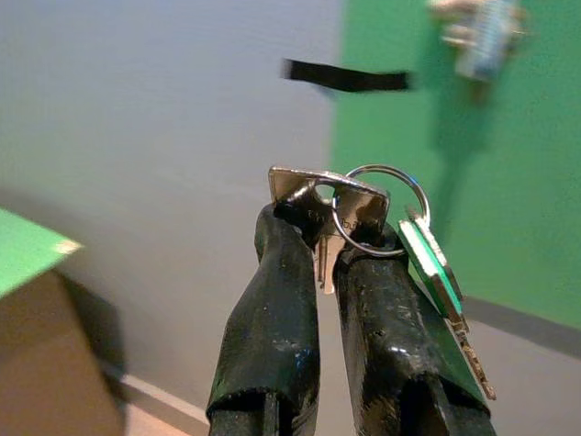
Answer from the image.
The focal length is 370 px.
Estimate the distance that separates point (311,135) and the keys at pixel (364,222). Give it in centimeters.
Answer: Around 23.3 centimeters.
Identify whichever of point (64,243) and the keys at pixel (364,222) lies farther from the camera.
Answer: Point (64,243) is more distant.
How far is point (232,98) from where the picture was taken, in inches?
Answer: Somewhere near 12.8 inches.
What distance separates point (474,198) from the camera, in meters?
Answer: It's 0.270 meters away.
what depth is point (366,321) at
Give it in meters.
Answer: Roughly 0.063 meters from the viewpoint.
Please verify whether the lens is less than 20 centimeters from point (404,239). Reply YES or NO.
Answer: YES.
